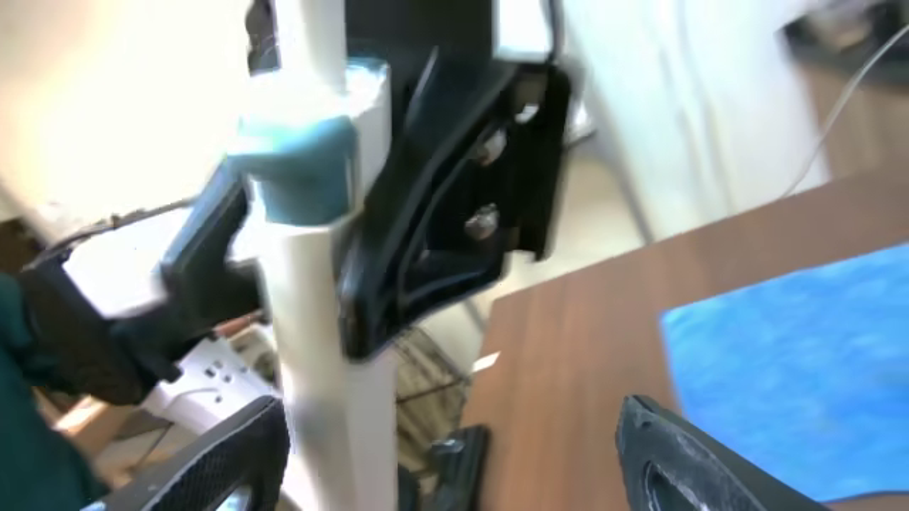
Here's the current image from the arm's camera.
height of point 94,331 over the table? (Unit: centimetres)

40.9cm.

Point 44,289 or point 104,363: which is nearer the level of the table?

Point 104,363.

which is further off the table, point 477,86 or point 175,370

Point 477,86.

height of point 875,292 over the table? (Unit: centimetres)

0.0cm.

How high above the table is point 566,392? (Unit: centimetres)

0.0cm.

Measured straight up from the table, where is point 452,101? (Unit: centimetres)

42.2cm.

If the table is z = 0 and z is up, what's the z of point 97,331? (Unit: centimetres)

40.8cm.

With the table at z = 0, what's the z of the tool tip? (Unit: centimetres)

37.2cm.

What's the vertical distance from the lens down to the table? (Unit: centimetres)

42.9cm.

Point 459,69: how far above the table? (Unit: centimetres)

42.7cm.

